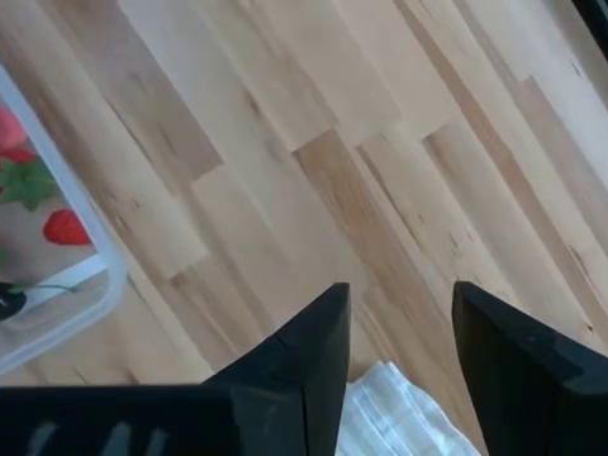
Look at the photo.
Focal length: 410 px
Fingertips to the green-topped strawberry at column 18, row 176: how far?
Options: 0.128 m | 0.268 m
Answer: 0.268 m
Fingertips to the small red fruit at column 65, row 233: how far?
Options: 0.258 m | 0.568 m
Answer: 0.258 m
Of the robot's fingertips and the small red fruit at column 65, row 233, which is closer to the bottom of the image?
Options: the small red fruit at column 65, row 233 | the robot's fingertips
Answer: the robot's fingertips
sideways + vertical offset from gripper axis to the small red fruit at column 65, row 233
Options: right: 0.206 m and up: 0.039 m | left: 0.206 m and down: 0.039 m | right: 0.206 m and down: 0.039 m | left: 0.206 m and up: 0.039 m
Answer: left: 0.206 m and down: 0.039 m
